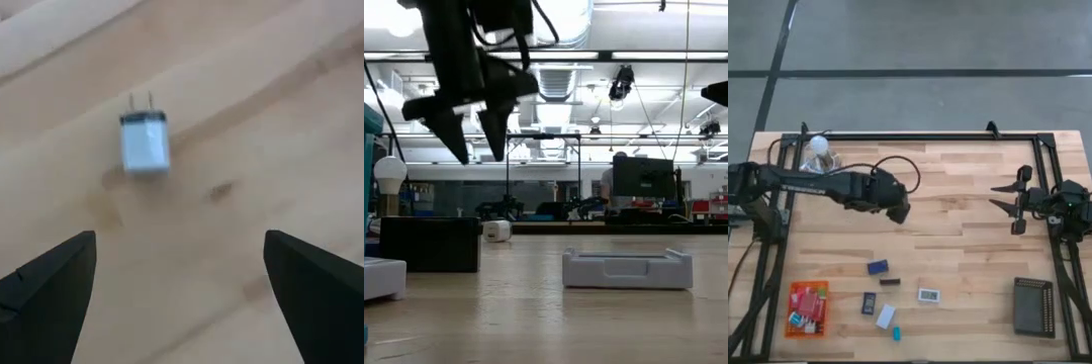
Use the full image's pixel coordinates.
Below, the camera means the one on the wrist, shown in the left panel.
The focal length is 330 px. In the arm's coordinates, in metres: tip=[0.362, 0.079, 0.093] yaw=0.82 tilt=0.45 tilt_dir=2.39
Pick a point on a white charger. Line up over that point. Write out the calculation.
White charger: at (146, 143)
Where the gripper would land: (169, 231)
Error right in the image: about -0.015 m
Error up in the image: about 0.051 m
Image right, in the arm's axes = (cos(yaw), sin(yaw)) = (cos(0.82), sin(0.82)) = (0.682, 0.731)
Image up, in the arm's axes = (-sin(yaw), cos(yaw)) = (-0.731, 0.682)
Move = error right * image right + error up * image up = -0.015 * (0.682, 0.731) + 0.051 * (-0.731, 0.682) = (-0.048, 0.024) m
Target = tip + move = (0.362, 0.079) + (-0.048, 0.024) = (0.314, 0.103) m
Distance to move = sqrt((-0.048)^2 + 0.024^2) = 0.054 m
Lined up before the move (within 0.02 m)? 0.054 >= 0.02, so no
